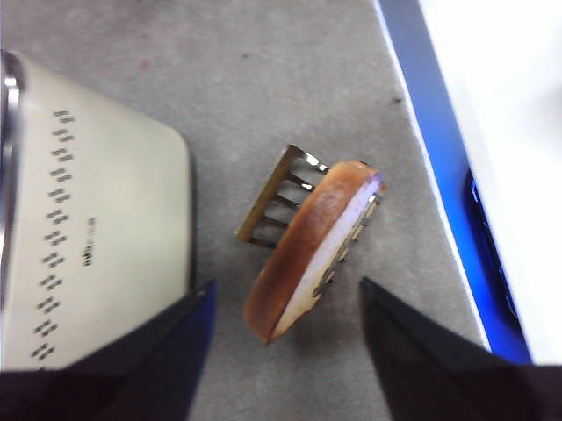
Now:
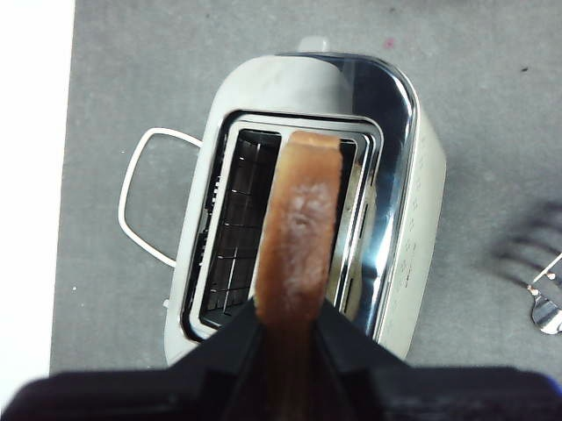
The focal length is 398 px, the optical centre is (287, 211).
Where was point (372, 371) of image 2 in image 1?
on the gripper
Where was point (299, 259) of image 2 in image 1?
out of view
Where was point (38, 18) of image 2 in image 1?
out of view
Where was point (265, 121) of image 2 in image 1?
out of view
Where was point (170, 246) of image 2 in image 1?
out of view
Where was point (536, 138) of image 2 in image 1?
[262, 112]
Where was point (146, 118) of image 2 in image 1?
out of view
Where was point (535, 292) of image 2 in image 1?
hidden
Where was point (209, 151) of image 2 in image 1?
out of view
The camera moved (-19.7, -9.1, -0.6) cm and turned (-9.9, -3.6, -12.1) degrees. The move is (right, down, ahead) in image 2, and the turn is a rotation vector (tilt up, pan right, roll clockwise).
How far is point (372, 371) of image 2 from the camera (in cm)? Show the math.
Match in image 1: it moves with the camera, so can't triangulate
Estimated depth ≈ 5.6 cm
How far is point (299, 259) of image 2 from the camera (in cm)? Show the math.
Match in image 1: out of view, so can't triangulate
Estimated depth ≈ 9.4 cm
